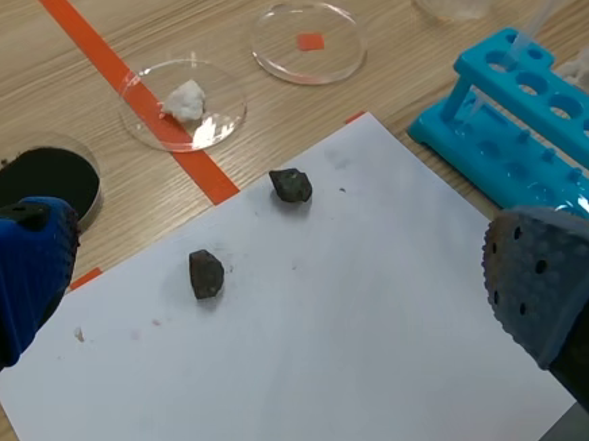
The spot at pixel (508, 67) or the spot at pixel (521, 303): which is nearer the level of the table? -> spot at pixel (508, 67)
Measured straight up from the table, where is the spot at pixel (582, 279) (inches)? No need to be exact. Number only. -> 8
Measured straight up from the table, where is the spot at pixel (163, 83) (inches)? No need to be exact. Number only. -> 0
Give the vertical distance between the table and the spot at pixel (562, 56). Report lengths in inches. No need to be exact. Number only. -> 0
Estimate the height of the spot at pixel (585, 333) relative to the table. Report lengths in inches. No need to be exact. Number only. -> 8
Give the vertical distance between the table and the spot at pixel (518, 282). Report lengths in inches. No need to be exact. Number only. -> 8
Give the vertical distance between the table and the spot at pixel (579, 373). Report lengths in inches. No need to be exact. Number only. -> 8
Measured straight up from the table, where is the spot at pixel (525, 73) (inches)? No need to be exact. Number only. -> 3
